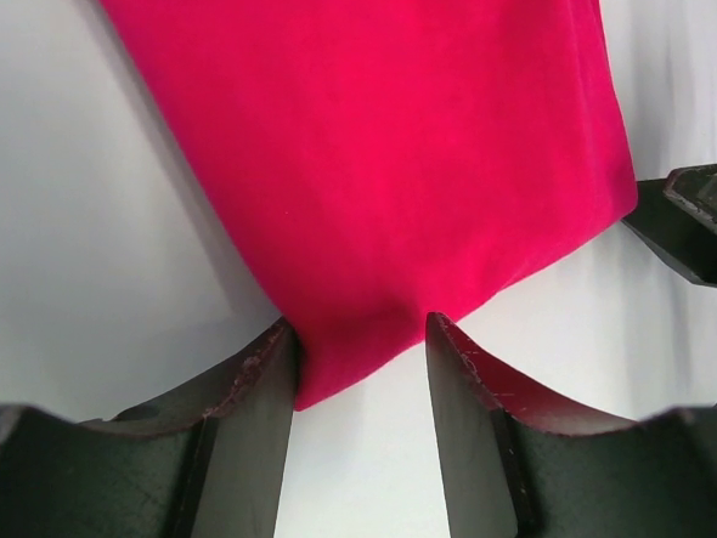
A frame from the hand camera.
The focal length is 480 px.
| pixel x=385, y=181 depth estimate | 154 mm |
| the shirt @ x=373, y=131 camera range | 151 mm |
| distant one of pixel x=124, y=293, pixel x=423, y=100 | pixel x=423, y=100 |
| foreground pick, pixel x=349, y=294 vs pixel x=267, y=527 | pixel x=267, y=527 |
